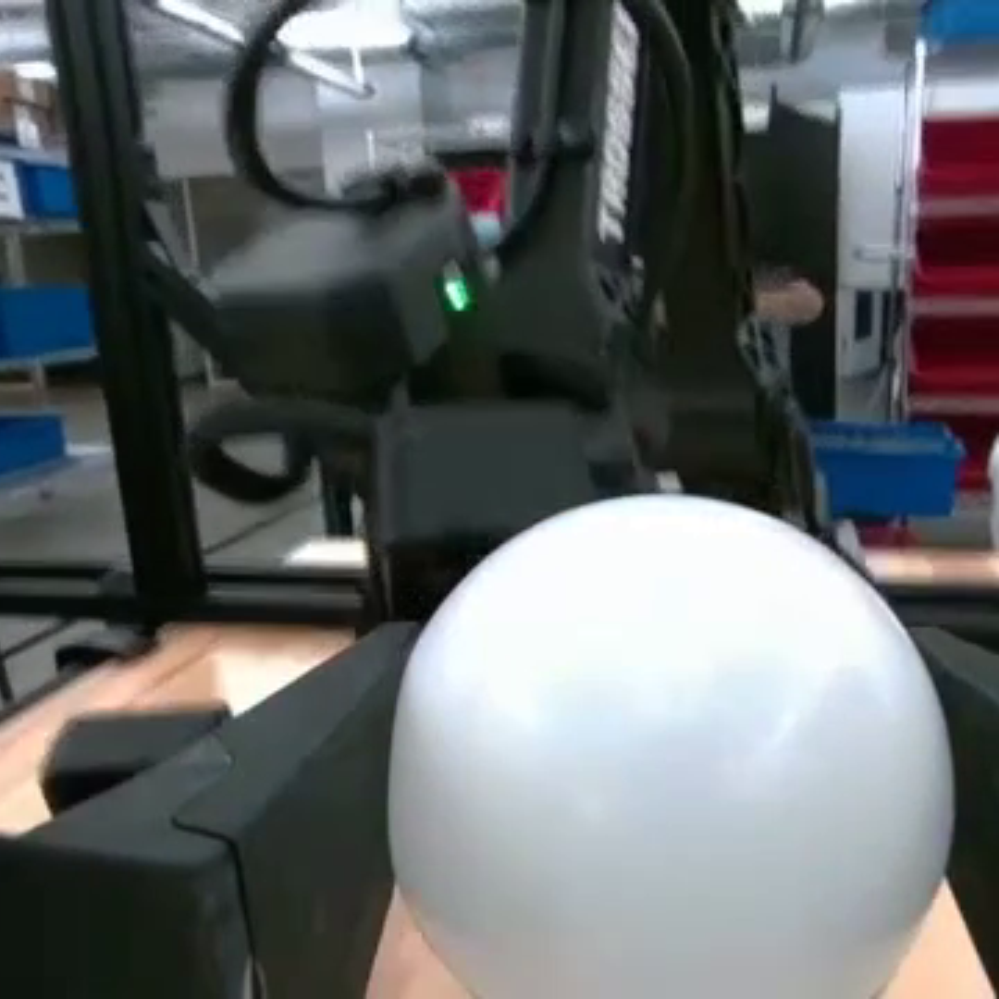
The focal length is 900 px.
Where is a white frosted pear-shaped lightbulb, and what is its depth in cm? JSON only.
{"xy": [672, 767], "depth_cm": 7.7}
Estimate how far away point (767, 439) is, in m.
0.488
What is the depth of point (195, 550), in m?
0.564
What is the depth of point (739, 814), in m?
0.076
